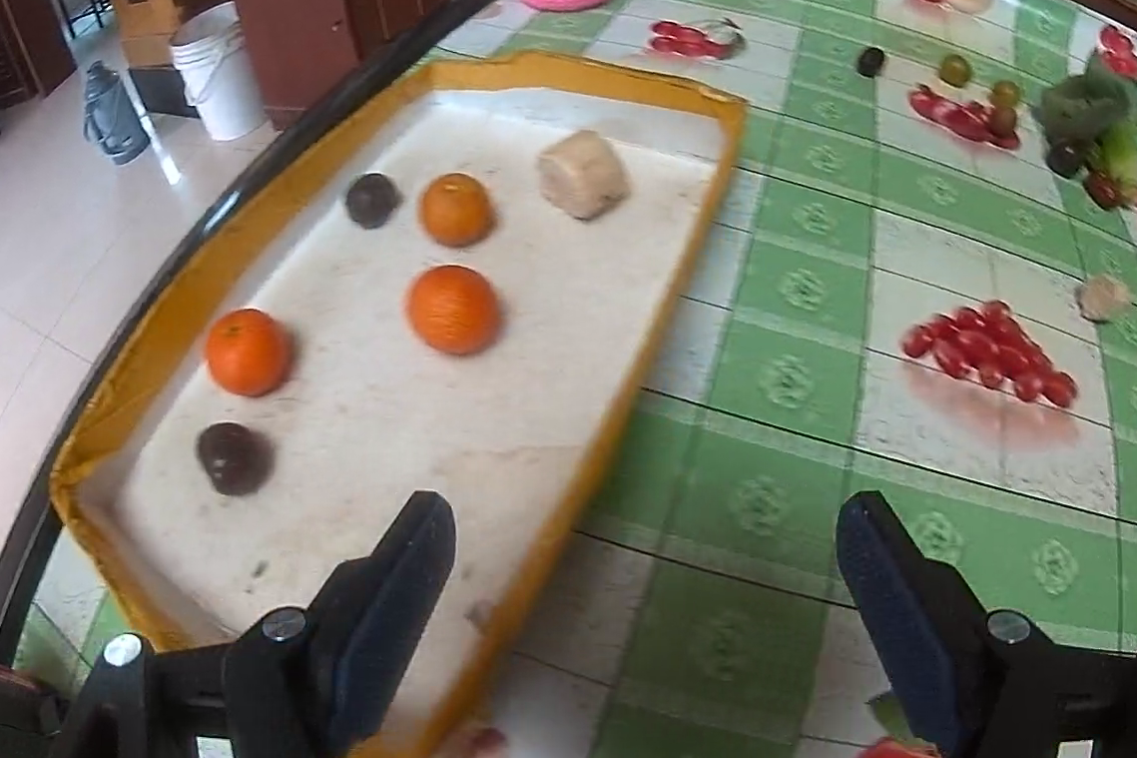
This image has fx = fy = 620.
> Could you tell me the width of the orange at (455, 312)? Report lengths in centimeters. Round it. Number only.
3
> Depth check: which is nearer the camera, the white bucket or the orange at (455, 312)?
orange
